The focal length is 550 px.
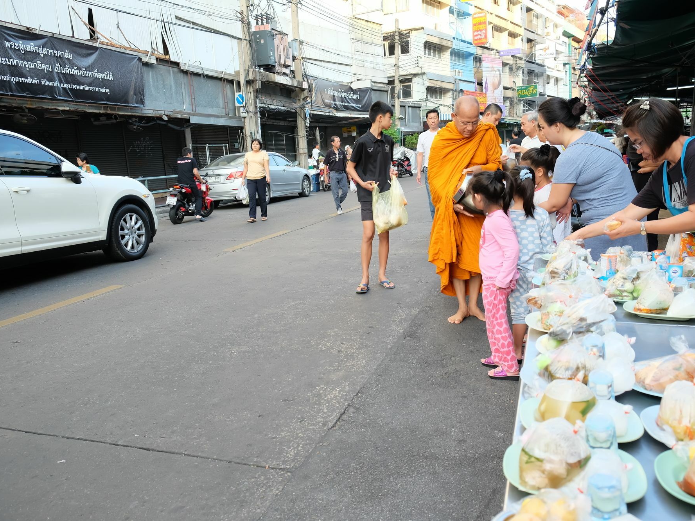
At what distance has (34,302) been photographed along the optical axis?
5705 millimetres

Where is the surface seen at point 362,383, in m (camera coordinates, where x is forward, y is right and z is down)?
(3.39, 0.10, 0.76)

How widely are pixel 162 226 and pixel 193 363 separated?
8.43 m

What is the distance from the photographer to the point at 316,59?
85.6 ft

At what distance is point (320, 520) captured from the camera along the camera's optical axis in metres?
2.17

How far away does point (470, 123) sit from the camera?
4107mm

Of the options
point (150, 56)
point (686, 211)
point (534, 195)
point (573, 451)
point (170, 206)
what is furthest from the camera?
point (150, 56)

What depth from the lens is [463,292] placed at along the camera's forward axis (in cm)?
443

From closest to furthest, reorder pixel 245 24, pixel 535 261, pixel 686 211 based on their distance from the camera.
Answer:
pixel 686 211 → pixel 535 261 → pixel 245 24

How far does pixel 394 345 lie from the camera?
4.02 metres

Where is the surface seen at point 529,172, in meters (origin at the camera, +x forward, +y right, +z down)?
(3.42, 1.14, -0.55)

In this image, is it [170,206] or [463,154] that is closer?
[463,154]

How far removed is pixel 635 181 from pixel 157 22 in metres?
15.4

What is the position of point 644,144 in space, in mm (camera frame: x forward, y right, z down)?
(2397, 1314, -515)

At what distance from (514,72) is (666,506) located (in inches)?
2167

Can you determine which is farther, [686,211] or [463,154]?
[463,154]

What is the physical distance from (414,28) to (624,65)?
32.3m

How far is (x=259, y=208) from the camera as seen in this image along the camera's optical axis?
14.5 metres

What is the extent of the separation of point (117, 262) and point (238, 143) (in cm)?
1410

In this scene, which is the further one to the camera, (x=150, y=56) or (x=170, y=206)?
(x=150, y=56)

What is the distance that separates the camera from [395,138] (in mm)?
30106

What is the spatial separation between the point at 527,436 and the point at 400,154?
79.9 ft

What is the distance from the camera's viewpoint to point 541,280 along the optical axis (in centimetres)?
251
